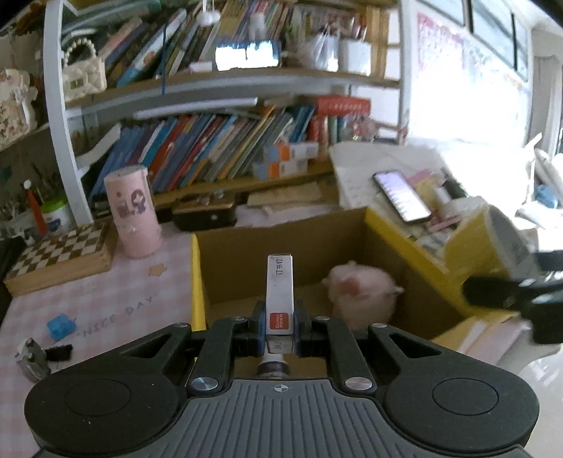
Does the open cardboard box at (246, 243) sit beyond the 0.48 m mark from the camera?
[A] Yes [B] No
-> [B] No
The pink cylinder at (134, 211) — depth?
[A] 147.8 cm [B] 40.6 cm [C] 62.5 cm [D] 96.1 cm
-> [B] 40.6 cm
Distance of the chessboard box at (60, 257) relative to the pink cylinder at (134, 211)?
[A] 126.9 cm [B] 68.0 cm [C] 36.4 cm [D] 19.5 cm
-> [D] 19.5 cm
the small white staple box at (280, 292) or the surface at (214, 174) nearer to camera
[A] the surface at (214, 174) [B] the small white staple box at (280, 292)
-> [B] the small white staple box at (280, 292)
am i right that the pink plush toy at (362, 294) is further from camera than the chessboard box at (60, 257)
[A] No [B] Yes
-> [A] No
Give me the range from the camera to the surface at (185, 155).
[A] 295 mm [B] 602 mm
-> [B] 602 mm
